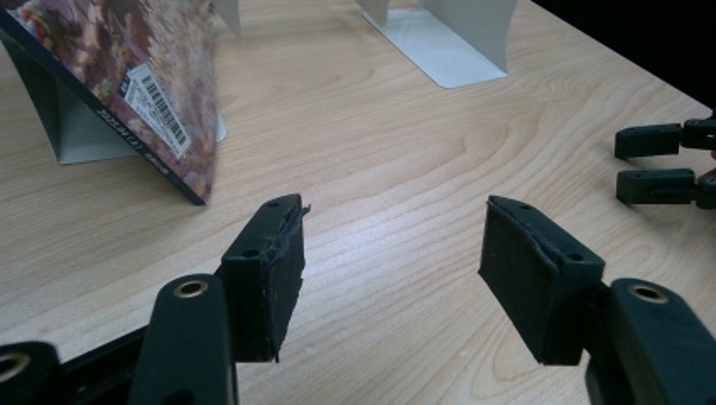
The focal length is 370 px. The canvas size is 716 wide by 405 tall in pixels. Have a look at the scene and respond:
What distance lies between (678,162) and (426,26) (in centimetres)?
25.9

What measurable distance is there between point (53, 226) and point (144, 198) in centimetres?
3.8

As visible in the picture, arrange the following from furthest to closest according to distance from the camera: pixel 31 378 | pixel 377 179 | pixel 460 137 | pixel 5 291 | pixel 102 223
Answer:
pixel 460 137, pixel 377 179, pixel 102 223, pixel 5 291, pixel 31 378

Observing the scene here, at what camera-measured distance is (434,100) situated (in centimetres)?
29.4

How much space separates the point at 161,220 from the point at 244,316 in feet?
0.422

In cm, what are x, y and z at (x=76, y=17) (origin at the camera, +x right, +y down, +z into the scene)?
(-9.8, -6.5, 12.7)

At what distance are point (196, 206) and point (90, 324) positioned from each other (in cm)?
6.7

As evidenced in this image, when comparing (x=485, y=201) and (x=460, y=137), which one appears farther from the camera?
(x=460, y=137)

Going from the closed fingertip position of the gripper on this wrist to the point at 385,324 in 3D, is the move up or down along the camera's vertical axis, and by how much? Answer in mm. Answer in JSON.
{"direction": "down", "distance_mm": 48}

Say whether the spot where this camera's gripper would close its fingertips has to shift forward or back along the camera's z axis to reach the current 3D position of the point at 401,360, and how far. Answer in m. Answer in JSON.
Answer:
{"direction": "forward", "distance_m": 0.045}

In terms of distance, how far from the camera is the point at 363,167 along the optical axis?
0.751 ft

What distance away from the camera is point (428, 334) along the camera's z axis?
0.169m

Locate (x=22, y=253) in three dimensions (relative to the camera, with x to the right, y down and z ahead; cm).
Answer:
(-14.2, 2.1, 15.4)

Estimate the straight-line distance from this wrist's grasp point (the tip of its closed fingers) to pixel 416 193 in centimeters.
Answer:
11.4

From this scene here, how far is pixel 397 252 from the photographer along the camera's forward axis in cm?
19.4

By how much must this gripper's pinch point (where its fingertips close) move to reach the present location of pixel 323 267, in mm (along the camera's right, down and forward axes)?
(-27, 24, 66)

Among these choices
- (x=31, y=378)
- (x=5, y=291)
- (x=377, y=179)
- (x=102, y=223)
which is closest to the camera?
(x=31, y=378)

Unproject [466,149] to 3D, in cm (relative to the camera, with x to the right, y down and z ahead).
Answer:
(7.7, -3.8, 26.2)

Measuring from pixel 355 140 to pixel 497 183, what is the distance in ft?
0.325

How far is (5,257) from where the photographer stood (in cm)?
15.1

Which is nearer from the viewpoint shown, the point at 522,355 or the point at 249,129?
the point at 522,355

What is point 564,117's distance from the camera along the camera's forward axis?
12.60 inches

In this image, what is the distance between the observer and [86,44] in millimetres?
128

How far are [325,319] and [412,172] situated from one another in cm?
11.3

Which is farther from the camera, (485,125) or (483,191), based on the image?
(485,125)

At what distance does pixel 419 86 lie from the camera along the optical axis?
0.990ft

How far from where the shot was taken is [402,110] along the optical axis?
0.276 m
